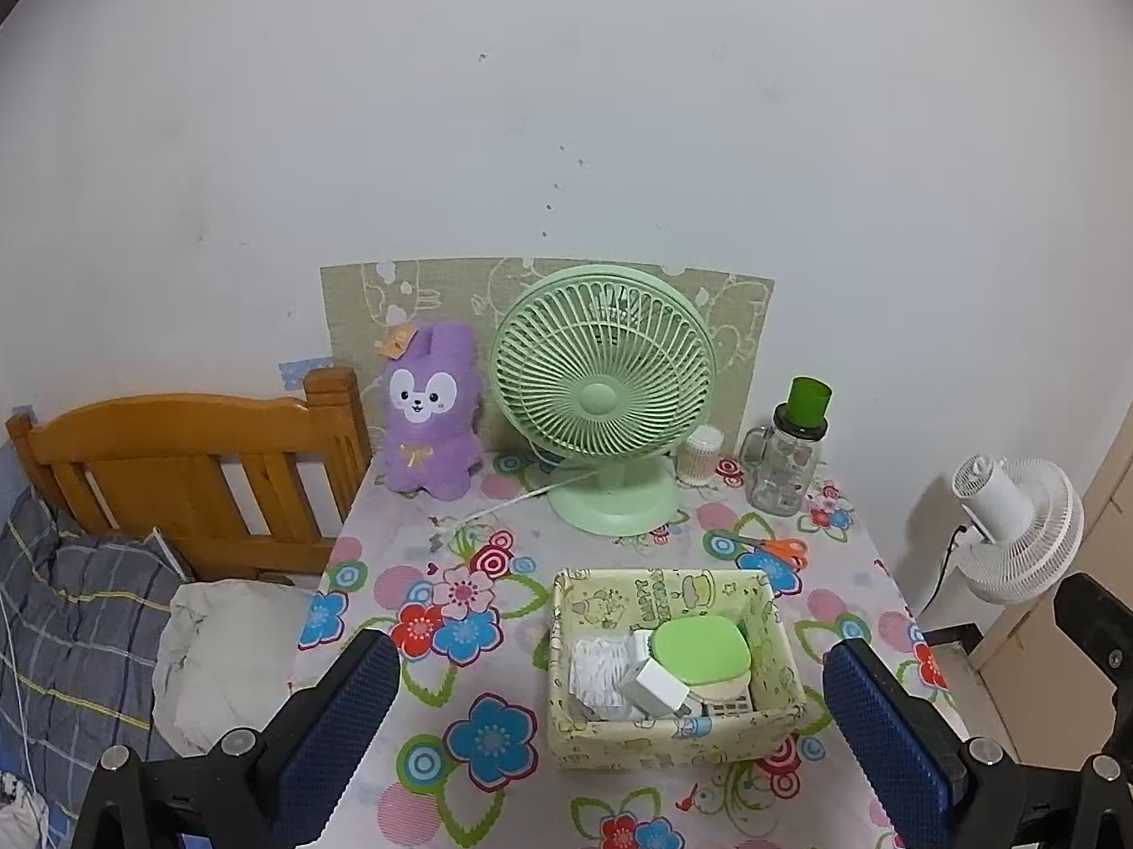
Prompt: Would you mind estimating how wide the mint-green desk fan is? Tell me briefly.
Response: Close to 213 mm.

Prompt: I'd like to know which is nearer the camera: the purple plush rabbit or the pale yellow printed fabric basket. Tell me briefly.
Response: Closer: the pale yellow printed fabric basket

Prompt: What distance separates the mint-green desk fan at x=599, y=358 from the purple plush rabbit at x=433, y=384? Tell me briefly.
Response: Best guess: 258 mm.

